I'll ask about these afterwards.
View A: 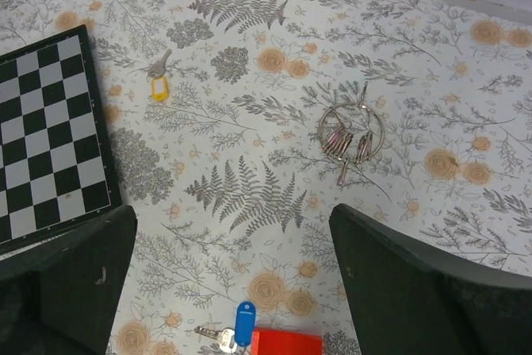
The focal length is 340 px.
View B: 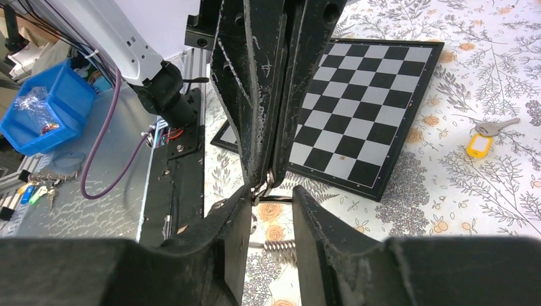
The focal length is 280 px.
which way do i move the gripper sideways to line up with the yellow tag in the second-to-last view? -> left
